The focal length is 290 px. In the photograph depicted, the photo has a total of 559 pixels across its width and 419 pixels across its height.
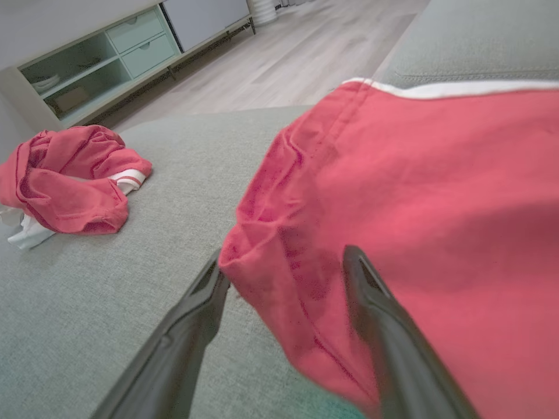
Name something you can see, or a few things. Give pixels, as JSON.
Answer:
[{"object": "folded garment", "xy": [463, 203]}]

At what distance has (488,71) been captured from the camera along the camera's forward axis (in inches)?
14.62

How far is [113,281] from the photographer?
0.643 ft

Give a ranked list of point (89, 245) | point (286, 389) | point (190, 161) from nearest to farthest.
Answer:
point (286, 389) < point (89, 245) < point (190, 161)

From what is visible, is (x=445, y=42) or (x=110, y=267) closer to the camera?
(x=110, y=267)

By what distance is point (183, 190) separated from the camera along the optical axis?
0.843 ft

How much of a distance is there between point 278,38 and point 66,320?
8.380 ft

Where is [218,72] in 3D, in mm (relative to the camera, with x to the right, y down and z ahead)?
(-429, -964, 2104)

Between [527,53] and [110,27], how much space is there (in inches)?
81.44

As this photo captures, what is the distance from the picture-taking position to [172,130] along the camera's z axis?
40.3 cm

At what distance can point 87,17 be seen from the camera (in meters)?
1.865

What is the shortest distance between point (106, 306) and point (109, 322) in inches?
0.57

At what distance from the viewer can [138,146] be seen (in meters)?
0.392

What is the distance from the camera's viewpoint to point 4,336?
19.5 centimetres

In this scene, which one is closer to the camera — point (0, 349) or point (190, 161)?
point (0, 349)

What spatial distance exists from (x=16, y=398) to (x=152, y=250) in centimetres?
11.6

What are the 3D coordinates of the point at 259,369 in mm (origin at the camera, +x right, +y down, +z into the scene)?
(-9, 72, 123)

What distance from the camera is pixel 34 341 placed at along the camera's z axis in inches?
7.13
